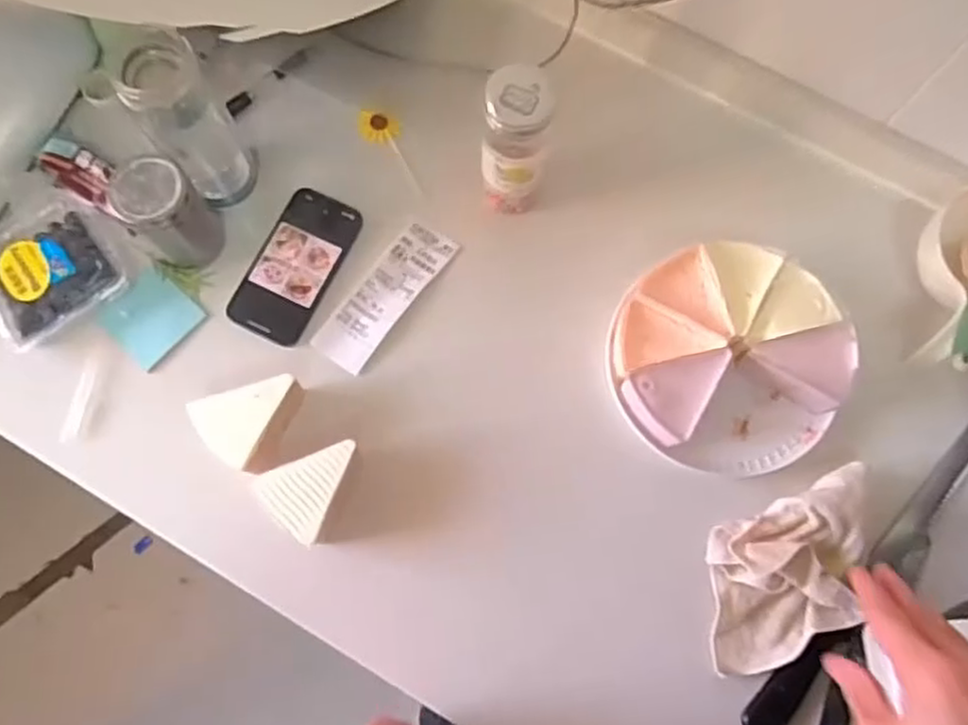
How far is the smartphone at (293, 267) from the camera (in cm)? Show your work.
Opposite edges: (333, 197), (256, 334)
Real size parallel to the image plane ~ 14.8 cm
Size in the image = sqrt((333 - 256)**2 + (334 - 197)**2) = 157 px
Focal length ~ 710 px
Depth = focal length * real size / size in the image = 710 * 14.8 / 157 = 66.9 cm
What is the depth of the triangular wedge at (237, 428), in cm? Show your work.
Opposite edges: (192, 425), (304, 392)
Real size parallel to the image plane ~ 10.1 cm
Size in the image = sqrt((304 - 192)**2 + (425 - 392)**2) = 117 px
Depth = focal length * real size / size in the image = 710 * 10.1 / 117 = 61.3 cm
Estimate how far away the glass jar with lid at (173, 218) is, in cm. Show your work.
Opposite edges: (123, 164), (208, 264)
Real size parallel to the image plane ~ 11.7 cm
Size in the image = sqrt((208 - 123)**2 + (264 - 164)**2) = 131 px
Depth = focal length * real size / size in the image = 710 * 11.7 / 131 = 63.4 cm
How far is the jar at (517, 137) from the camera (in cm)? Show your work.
Opposite edges: (522, 63), (512, 212)
Real size parallel to the image plane ~ 12.9 cm
Size in the image = sqrt((522 - 512)**2 + (212 - 63)**2) = 149 px
Depth = focal length * real size / size in the image = 710 * 12.9 / 149 = 61.5 cm
